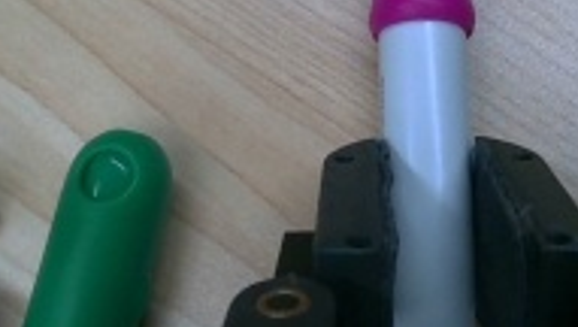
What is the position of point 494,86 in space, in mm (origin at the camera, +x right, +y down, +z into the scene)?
(37, -14, 113)

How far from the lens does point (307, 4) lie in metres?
0.121

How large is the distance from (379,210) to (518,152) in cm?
2.2

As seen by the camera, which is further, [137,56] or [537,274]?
[137,56]

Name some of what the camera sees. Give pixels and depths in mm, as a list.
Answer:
- green-capped marker [95,252]: 103 mm
- magenta-capped marker [422,71]: 85 mm

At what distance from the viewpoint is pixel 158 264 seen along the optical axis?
0.117 m

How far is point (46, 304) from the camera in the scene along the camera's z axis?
4.04 inches

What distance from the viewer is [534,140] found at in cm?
11.1

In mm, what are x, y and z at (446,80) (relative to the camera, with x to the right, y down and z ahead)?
(21, -11, 85)

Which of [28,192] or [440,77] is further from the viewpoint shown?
[28,192]

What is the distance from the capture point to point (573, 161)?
109 mm

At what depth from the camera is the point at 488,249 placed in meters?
0.079

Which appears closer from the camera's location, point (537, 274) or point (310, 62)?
point (537, 274)

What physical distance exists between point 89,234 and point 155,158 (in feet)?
0.050

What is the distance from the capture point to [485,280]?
0.266 feet

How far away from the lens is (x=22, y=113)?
0.125 m

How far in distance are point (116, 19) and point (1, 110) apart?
2.6 centimetres
